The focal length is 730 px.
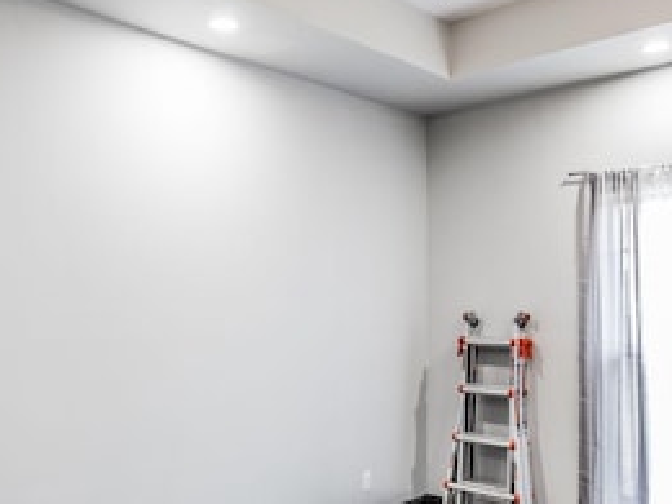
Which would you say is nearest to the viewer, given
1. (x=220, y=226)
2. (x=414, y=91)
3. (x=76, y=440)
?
(x=76, y=440)

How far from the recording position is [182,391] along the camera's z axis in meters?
3.45

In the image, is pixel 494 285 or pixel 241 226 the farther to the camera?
pixel 494 285

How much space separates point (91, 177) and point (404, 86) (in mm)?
1929

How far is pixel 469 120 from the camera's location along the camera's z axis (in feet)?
15.7

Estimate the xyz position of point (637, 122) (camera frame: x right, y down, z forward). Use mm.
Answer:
(1643, -689, 4004)

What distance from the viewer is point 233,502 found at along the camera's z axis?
11.9ft

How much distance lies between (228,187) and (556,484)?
2.55 m

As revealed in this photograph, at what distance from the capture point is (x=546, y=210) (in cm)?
434

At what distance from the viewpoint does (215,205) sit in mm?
3666

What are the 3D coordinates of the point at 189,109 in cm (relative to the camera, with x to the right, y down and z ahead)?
(-70, -67, 359)

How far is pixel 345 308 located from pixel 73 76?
6.50ft

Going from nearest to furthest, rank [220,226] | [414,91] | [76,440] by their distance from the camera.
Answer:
[76,440], [220,226], [414,91]

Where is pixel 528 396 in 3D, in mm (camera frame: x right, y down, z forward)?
(1178, 893, 4356)

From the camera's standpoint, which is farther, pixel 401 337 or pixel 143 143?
pixel 401 337

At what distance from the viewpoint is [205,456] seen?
3516 mm

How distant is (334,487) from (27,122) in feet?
8.36

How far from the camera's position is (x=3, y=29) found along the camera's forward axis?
2.97m

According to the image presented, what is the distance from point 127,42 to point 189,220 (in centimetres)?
84

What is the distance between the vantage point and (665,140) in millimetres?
3886

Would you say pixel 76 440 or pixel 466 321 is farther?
pixel 466 321

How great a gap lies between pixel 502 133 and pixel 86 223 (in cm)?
263

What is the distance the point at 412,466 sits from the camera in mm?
4723
